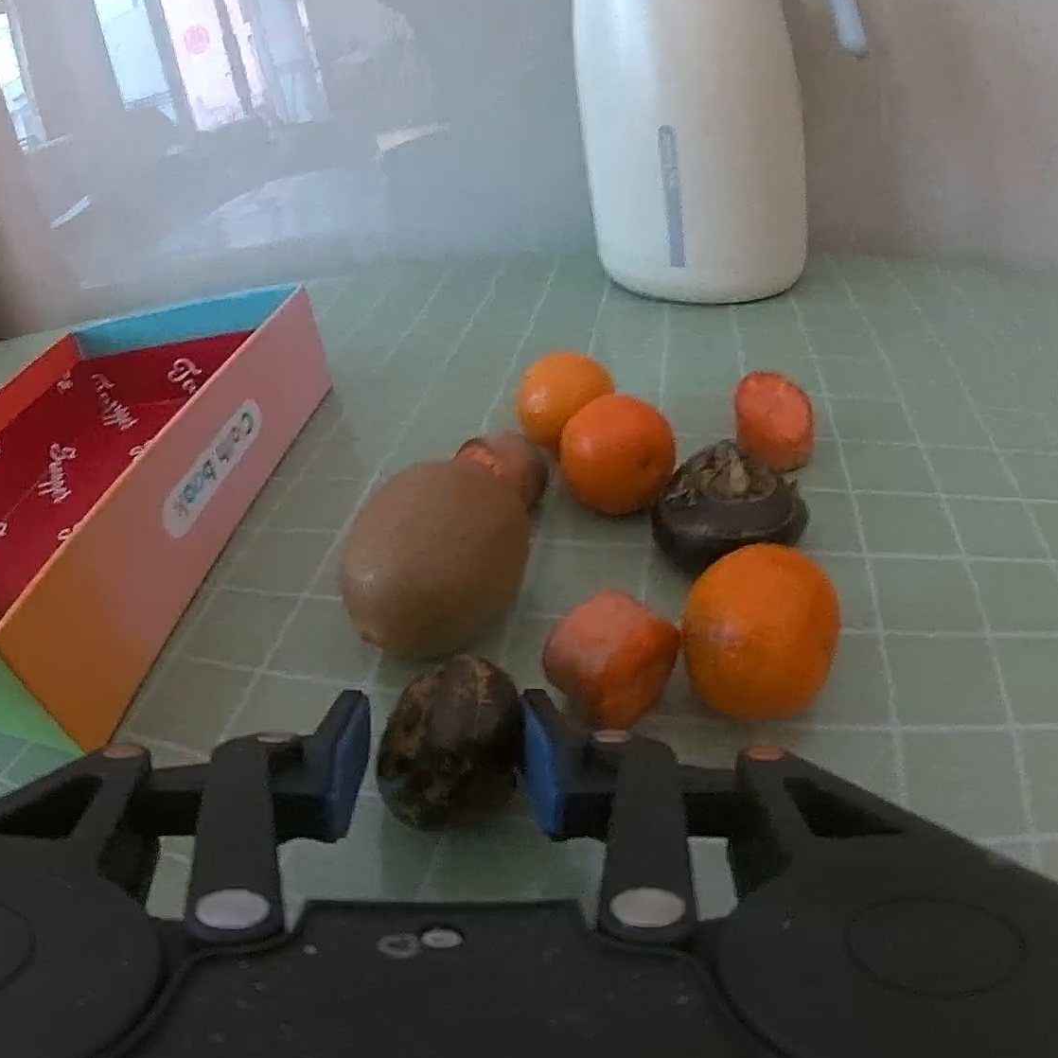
1. Reading this photo right to left, which comes first, the dark fruit at [724, 502] or the kiwi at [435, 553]?
the dark fruit
2. If the dark fruit at [724, 502] were nudged toward the picture's centre line, which way would it travel, left or right?
left
3. If you guide a person sharing the camera's view toward the box at [98, 506] by clock directions, with 12 straight ahead, is it closer to 9 o'clock or 3 o'clock?
9 o'clock
